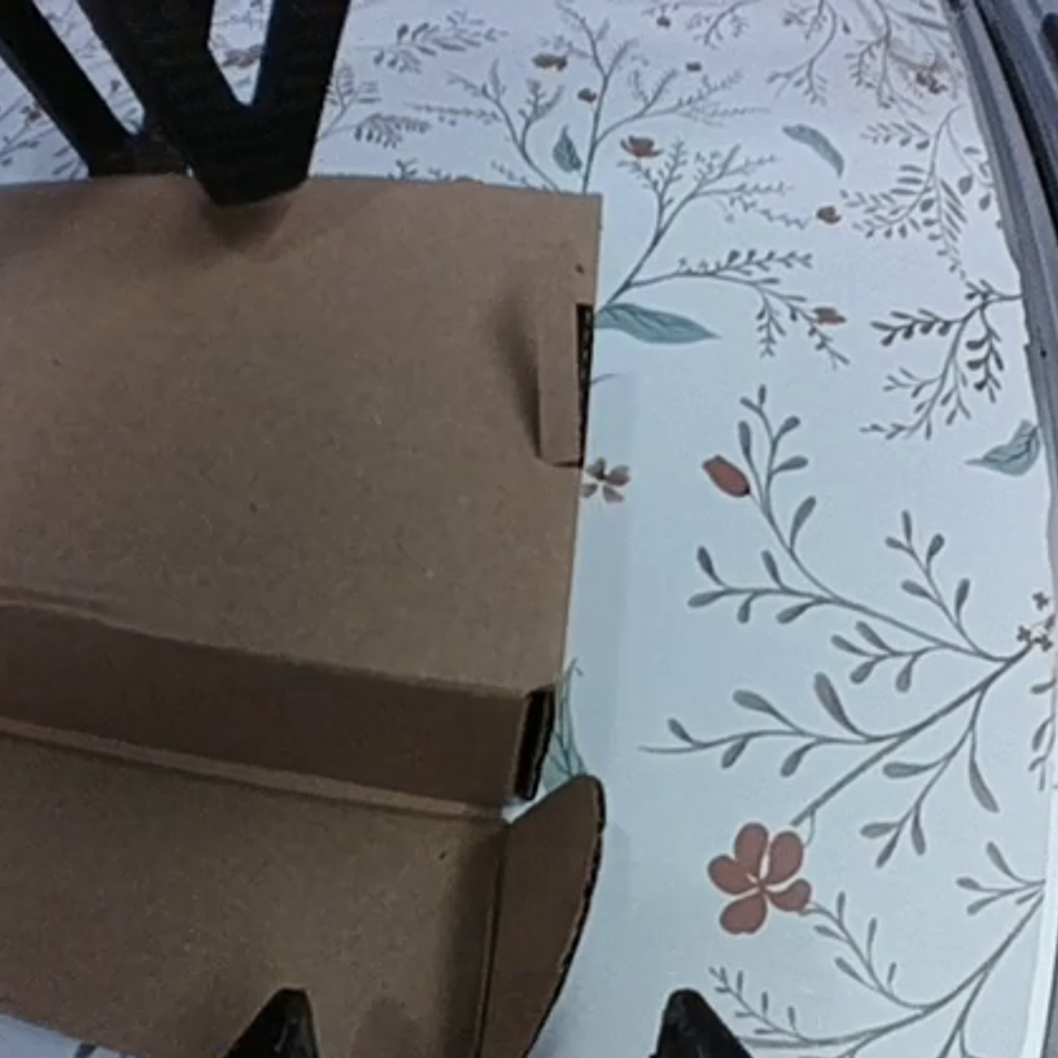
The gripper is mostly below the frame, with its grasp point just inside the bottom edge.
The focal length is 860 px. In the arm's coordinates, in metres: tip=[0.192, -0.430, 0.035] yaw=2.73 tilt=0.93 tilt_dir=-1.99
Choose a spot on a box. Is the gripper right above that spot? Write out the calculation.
Box: pixel (130, 518)
Where the gripper would land: (485, 1034)
Error right in the image ≈ -0.046 m
Error up in the image ≈ 0.060 m
Image right, in the arm's axes = (cos(yaw), sin(yaw)) = (cos(2.73), sin(2.73)) = (-0.916, 0.400)
Image up, in the arm's axes = (-sin(yaw), cos(yaw)) = (-0.400, -0.916)
Move = error right × image right + error up × image up = -0.046 × (-0.916, 0.400) + 0.060 × (-0.400, -0.916) = (0.018, -0.073) m
Target = tip + move = (0.192, -0.430) + (0.018, -0.073) = (0.210, -0.503) m
Length of the move = √(0.018² + (-0.073)²) = 0.075 m
Lined up (within 0.02 m)? 0.075 ≥ 0.02, so no
